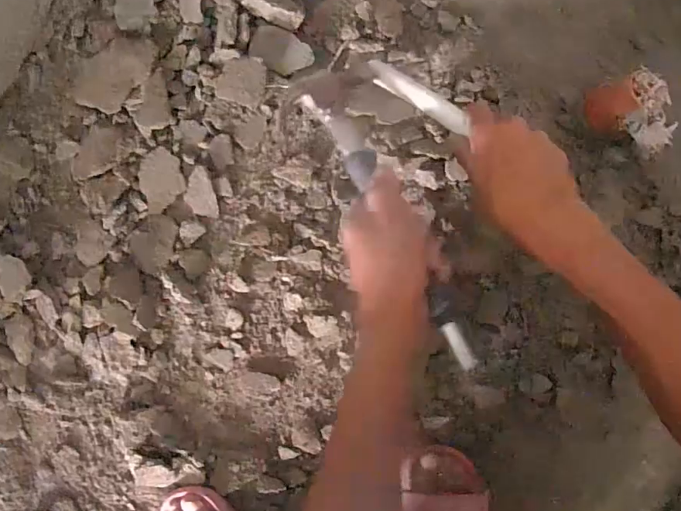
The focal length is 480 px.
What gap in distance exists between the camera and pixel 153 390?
47.0 cm

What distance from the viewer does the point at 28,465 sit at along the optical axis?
0.483 meters

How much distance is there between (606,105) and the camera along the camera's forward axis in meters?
0.455

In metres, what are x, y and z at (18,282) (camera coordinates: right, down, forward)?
(-0.349, 0.020, 0.428)

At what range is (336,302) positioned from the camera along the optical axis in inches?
18.51

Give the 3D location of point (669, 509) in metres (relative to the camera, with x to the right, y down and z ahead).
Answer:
(0.257, 0.196, 0.269)

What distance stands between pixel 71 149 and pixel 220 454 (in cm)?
36.9

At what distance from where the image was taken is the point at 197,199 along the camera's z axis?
45.8 centimetres

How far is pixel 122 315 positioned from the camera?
44.3cm

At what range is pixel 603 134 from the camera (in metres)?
0.467

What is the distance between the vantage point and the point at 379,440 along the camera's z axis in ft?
1.014

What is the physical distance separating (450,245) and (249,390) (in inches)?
10.14

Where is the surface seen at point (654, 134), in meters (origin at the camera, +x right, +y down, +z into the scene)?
(0.308, -0.129, 0.389)

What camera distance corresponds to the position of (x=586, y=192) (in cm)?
48.2
